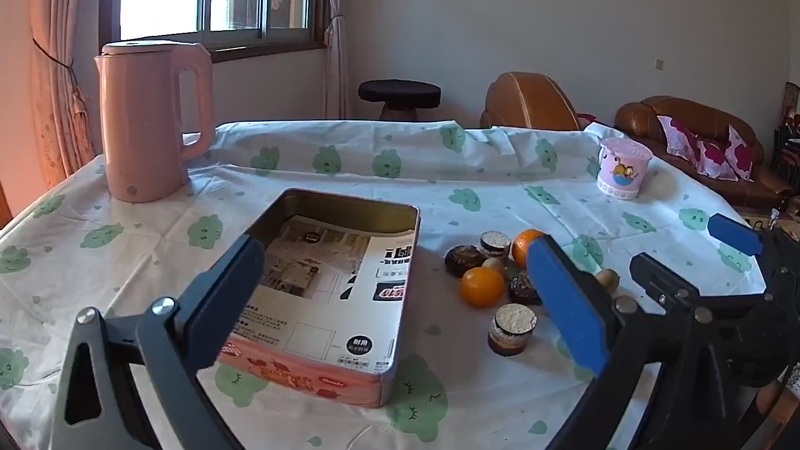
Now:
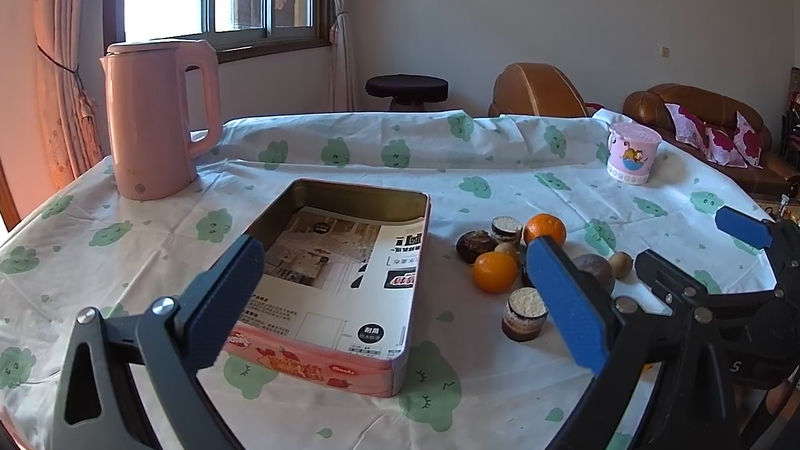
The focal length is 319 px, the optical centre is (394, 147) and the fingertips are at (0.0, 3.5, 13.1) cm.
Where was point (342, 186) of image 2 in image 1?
[333, 197]
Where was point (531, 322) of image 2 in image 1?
[516, 338]
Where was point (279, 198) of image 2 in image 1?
[272, 205]
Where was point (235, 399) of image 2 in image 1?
[227, 407]
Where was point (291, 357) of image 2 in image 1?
[281, 368]
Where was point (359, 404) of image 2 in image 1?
[348, 414]
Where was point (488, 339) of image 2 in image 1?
[475, 353]
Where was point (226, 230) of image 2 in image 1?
[217, 237]
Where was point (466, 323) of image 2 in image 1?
[453, 337]
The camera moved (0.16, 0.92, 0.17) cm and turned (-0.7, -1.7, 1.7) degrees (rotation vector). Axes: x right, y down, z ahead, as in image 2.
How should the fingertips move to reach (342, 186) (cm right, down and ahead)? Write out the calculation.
In image 1: (333, 197)
Lens distortion: small
With the camera's turn undone = (333, 197) rotated by (0.7, 1.7, -1.7) degrees = (344, 194)
Disparity in y = 194 - 186 = 8 px, too small to triangulate
Estimated depth ≈ 33.7 cm
Right of the camera = (x - centre x) × depth / focal length = (342 - 394) × 33.7 / 319 = -5.5 cm
Down from the camera = (y - centre y) × depth / focal length = (186 - 147) × 33.7 / 319 = 4.1 cm
Offset = (right, down, depth) - fingertips = (-5.5, 4.1, 33.7) - (0.0, 3.5, 13.1) = (-5.5, 0.6, 20.6) cm
Between the fingers? no
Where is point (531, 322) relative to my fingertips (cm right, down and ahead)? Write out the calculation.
In image 1: (516, 338)
Lens distortion: too large to triangulate
Estimated depth ≈ 18.5 cm
Right of the camera ≈ 9.6 cm
Down from the camera ≈ 12.4 cm
Offset = (right, down, depth) - fingertips = (9.6, 12.4, 18.5) - (0.0, 3.5, 13.1) = (9.6, 8.9, 5.4) cm
Between the fingers? no
